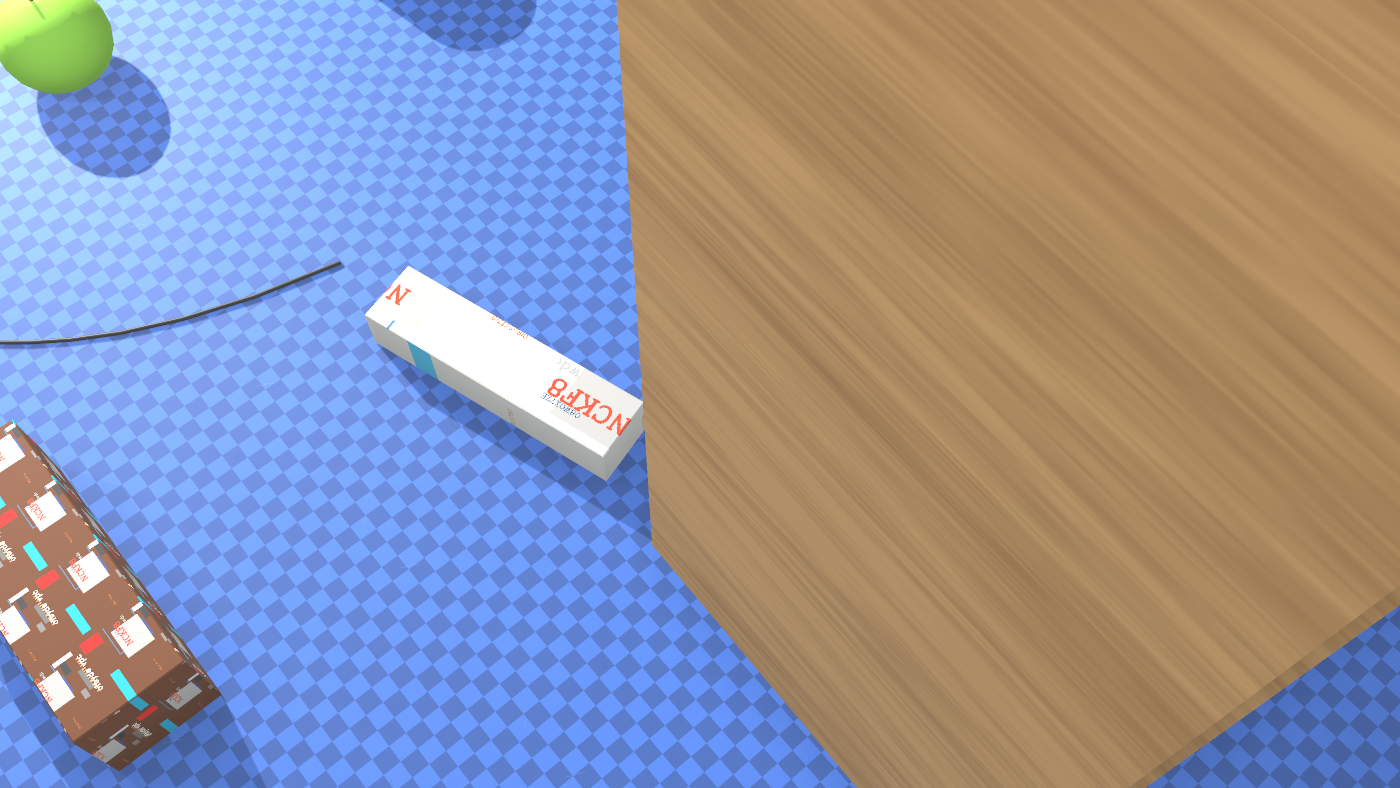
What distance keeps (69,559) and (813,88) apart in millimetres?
602

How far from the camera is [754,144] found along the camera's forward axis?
0.423m

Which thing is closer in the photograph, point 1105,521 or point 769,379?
point 1105,521

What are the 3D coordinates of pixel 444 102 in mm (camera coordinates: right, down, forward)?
(-195, -223, 1038)

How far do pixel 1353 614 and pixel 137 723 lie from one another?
0.673m

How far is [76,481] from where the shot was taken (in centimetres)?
88.8

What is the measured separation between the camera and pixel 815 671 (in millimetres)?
724

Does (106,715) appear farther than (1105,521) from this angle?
Yes

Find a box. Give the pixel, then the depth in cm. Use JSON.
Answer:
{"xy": [86, 616], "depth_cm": 77.3}

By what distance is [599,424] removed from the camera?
868 mm

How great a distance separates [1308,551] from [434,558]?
0.636 m

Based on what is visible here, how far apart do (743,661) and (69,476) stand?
17.99 inches

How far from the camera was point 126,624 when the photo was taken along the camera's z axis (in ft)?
2.528

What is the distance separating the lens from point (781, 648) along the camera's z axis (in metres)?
0.755

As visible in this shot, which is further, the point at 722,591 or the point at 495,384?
the point at 495,384

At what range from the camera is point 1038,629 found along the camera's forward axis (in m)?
0.460

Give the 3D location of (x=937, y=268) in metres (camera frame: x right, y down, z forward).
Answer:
(0.066, -0.035, 0.376)

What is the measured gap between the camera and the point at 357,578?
0.858 m
